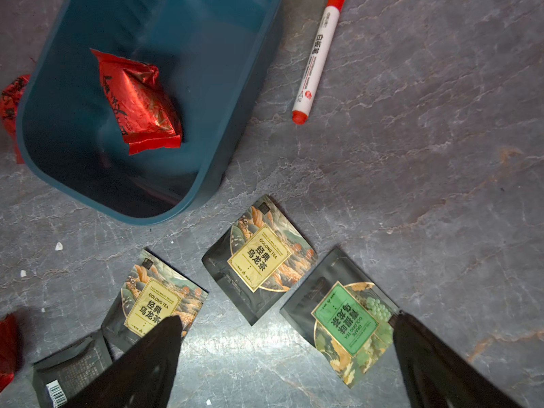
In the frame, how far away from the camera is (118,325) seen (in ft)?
0.789

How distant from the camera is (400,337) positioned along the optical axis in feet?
0.295

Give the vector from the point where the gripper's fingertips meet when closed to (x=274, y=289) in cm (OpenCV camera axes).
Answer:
(-0.3, 2.7, 12.6)

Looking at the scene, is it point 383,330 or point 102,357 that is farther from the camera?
point 102,357

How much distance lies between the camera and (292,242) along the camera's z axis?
21.9 centimetres

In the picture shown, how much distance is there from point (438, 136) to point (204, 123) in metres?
0.230

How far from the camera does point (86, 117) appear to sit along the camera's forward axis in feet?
0.765

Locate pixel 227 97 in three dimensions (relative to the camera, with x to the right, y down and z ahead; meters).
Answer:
(-0.044, -0.102, 0.234)

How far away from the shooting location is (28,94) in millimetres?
191

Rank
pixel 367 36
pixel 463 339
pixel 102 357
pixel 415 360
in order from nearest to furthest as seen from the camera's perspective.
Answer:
pixel 415 360
pixel 463 339
pixel 367 36
pixel 102 357

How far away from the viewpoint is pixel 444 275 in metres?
0.202

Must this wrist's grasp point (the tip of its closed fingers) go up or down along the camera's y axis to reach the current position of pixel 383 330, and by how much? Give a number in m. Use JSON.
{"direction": "down", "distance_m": 0.058}

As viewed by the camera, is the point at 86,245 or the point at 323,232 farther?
the point at 86,245

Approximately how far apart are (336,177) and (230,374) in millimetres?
205

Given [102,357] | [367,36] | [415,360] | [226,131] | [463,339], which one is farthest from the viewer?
[102,357]

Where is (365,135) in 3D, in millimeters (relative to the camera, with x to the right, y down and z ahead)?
(91, -63, 217)

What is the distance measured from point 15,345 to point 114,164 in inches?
7.97

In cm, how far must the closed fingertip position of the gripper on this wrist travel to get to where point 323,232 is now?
13.3

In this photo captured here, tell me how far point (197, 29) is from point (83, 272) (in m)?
0.266

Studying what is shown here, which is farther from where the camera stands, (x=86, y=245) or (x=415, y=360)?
(x=86, y=245)

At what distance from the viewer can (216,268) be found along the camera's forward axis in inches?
8.98

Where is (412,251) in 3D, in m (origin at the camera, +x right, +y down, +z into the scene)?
(0.131, 0.041, 0.207)

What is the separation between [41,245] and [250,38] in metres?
0.302

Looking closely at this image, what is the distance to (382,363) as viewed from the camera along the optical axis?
8.14 inches

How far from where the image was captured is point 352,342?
20.5 centimetres

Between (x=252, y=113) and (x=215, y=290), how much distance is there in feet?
0.556

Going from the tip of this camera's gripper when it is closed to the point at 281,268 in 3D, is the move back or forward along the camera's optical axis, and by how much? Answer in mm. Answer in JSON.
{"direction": "forward", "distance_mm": 125}
